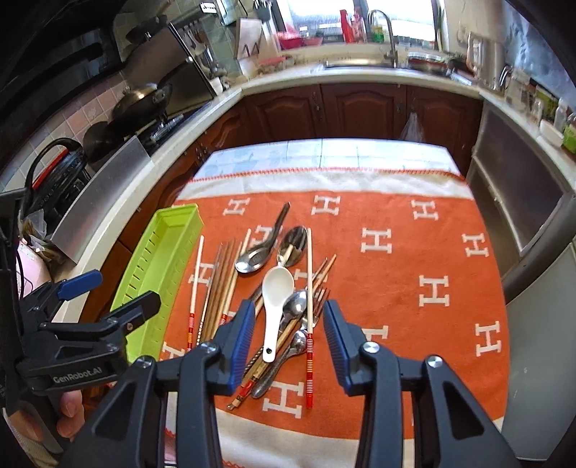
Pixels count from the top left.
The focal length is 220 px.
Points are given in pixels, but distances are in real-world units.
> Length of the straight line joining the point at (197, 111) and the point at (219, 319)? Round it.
~78 cm
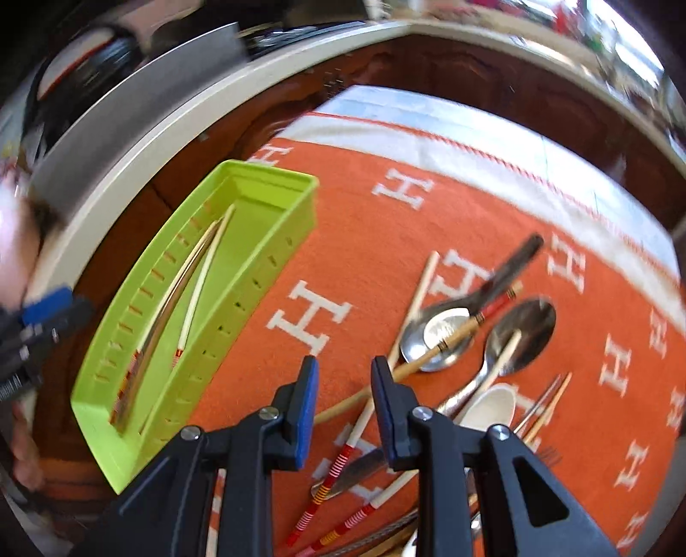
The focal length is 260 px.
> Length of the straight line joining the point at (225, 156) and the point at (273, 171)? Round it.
~19 cm
